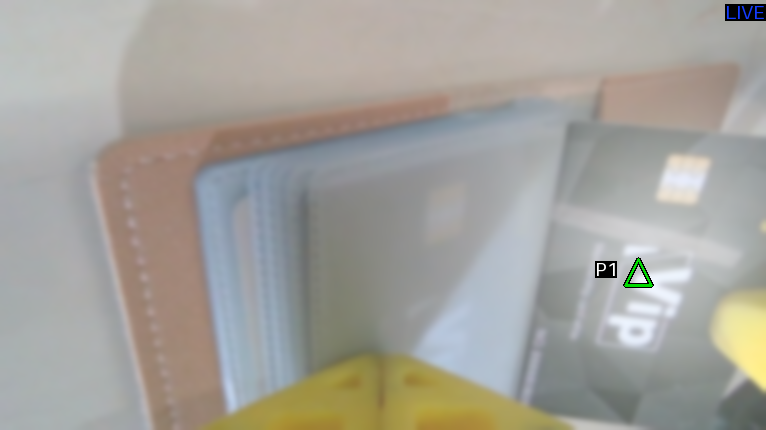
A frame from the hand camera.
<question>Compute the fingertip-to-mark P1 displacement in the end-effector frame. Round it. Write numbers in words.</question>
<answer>Six centimetres to the right, one centimetre up and two centimetres forward</answer>
